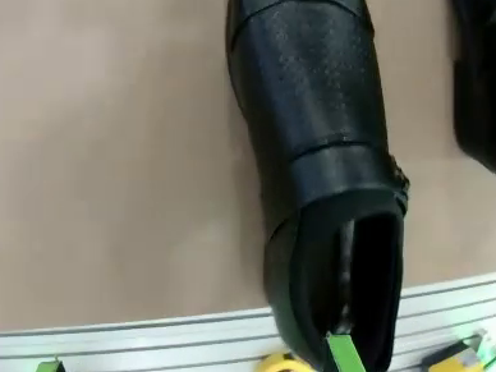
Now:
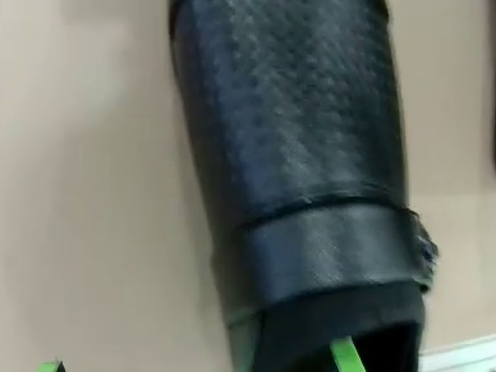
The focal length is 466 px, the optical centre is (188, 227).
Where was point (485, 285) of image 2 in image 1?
[455, 233]
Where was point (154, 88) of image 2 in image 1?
[213, 81]
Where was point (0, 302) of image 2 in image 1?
[88, 243]
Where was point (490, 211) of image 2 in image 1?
[454, 173]
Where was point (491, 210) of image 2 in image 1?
[455, 172]
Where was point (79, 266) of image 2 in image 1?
[154, 212]
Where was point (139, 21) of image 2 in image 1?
[204, 33]
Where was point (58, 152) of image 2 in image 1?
[143, 125]
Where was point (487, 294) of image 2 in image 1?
[458, 241]
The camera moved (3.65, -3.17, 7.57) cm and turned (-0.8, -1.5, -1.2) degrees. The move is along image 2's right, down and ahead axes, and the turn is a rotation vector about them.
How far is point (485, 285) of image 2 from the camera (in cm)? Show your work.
In image 1: (455, 233)
Lens distortion: too large to triangulate
Depth ≈ 24.8 cm
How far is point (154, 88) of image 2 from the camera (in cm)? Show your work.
In image 1: (213, 81)
Lens distortion: too large to triangulate
Depth ≈ 18.0 cm
